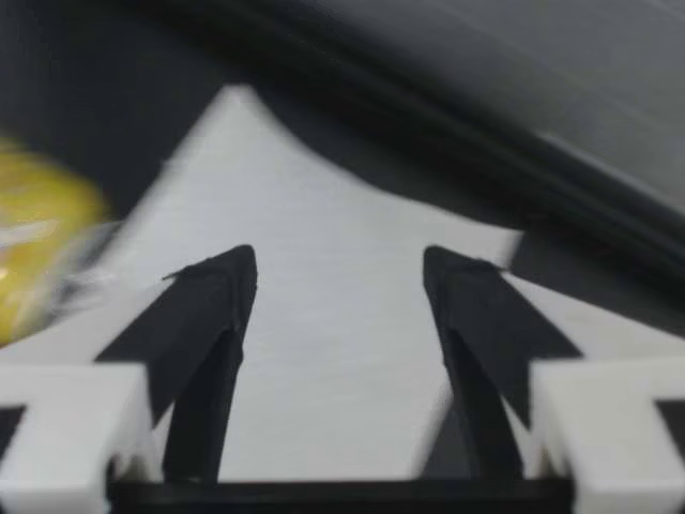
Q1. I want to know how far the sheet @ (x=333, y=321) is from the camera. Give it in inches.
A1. approx. 11.5 in

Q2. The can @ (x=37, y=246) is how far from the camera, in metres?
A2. approx. 0.224 m

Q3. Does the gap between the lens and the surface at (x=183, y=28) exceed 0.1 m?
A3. yep

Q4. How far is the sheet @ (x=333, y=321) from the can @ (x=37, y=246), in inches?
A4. approx. 4.8 in

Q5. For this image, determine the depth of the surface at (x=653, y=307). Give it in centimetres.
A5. approx. 33.5 cm

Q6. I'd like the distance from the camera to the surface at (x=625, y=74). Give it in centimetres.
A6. approx. 33.9 cm

